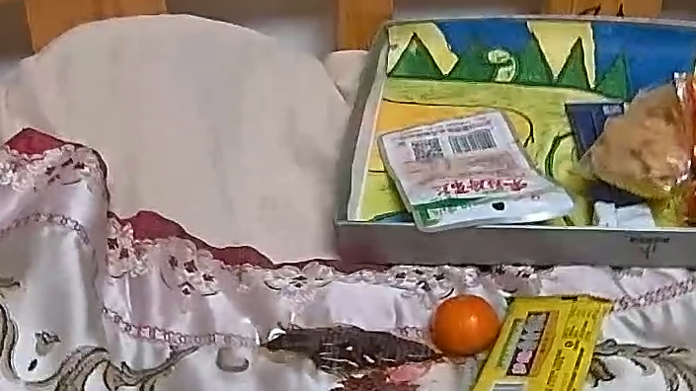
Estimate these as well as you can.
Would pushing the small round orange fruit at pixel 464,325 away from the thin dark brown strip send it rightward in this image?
Yes.
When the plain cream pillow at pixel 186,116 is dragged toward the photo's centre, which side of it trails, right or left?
Left.
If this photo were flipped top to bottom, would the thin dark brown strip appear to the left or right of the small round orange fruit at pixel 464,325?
Left.
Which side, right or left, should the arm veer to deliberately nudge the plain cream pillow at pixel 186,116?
Left.
